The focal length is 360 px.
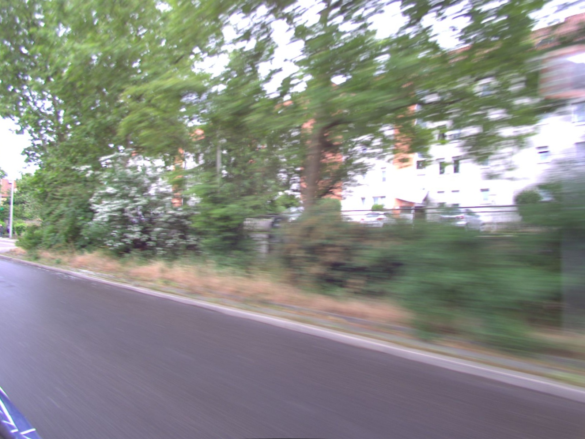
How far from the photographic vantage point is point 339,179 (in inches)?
497

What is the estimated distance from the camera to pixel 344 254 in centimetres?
581

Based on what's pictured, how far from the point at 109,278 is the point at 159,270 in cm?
248

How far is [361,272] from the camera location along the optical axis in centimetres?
618

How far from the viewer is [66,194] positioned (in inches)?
526

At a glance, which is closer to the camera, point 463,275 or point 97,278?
point 463,275

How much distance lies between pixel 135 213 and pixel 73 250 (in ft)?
10.7

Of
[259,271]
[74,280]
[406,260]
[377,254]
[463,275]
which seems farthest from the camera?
[74,280]

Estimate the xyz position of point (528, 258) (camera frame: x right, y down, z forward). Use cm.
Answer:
(295, 47, 459)

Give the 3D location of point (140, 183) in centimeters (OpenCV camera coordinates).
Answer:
(-424, -98, 1014)

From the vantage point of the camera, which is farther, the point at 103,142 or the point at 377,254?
the point at 103,142

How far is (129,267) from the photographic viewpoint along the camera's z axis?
33.0 ft

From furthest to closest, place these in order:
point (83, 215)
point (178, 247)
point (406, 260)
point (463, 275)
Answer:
point (83, 215) > point (178, 247) > point (406, 260) > point (463, 275)

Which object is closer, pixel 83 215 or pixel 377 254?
pixel 377 254

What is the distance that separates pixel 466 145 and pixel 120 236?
9.22 metres

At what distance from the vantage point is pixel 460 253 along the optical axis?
4.19 m

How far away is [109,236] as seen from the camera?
430 inches

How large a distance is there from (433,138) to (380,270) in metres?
6.47

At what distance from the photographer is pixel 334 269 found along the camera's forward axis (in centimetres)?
599

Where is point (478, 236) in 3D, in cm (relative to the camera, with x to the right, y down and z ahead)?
(215, 19, 426)

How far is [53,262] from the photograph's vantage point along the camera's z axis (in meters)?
13.8

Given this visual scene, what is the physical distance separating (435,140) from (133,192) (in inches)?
355

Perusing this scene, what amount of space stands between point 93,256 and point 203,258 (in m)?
5.27
